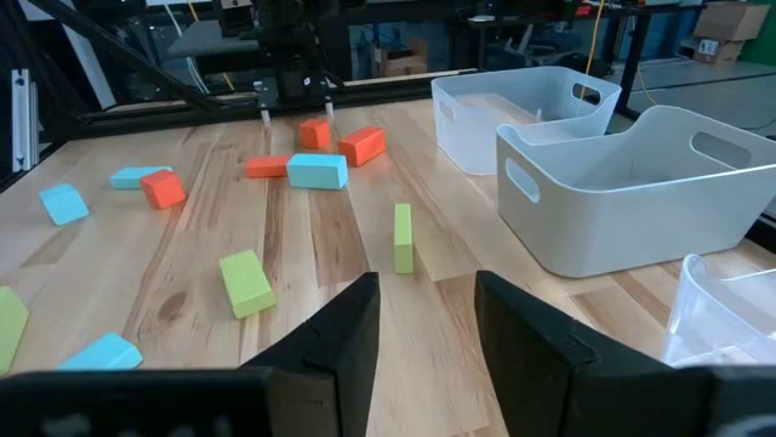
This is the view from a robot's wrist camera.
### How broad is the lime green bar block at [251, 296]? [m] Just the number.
0.028

